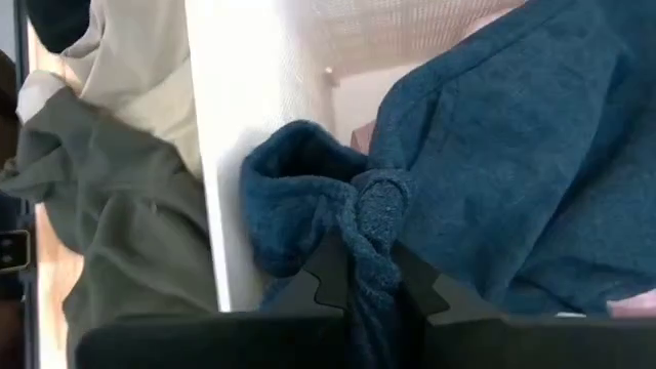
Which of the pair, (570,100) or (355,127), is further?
(355,127)

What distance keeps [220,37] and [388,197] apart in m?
0.09

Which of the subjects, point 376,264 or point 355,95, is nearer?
point 376,264

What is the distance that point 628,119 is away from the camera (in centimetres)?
17.0

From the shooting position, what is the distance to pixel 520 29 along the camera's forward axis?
156 mm

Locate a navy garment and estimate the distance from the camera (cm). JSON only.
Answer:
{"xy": [533, 133], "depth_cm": 15.5}

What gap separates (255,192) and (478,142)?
0.11 meters

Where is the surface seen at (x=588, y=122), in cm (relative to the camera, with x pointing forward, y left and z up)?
(15.6, -12.3, 3.0)

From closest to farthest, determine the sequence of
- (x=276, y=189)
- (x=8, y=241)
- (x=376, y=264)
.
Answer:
(x=376, y=264) → (x=276, y=189) → (x=8, y=241)

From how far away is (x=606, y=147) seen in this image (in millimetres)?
173

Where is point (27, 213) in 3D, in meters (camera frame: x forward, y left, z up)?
(0.398, 0.365, -0.033)

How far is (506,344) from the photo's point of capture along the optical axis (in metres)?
0.04

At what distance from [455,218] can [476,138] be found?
0.129 ft

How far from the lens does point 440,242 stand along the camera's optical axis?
0.16 meters

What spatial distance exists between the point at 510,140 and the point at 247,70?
12.5 cm

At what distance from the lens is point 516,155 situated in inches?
6.11

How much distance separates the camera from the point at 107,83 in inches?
10.98

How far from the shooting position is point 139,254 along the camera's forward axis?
262 millimetres
